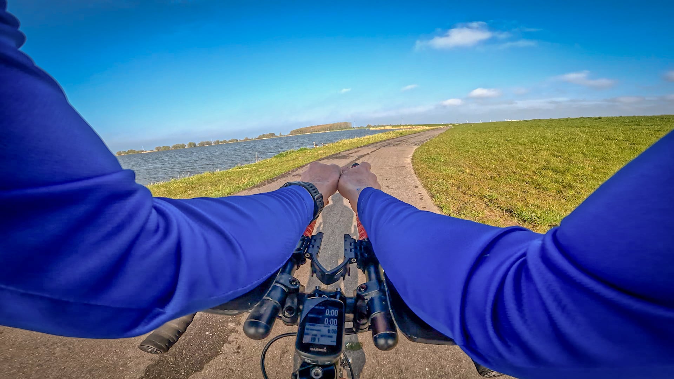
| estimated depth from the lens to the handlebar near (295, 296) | 36.4 cm |
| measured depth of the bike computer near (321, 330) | 31.1 cm |
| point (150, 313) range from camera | 22.0 cm |
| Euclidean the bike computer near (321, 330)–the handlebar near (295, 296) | 6.6 cm |
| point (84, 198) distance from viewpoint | 19.0 cm |
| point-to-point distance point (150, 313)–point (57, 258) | 7.2 cm |
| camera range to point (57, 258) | 18.5 cm |
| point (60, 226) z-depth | 18.2 cm |
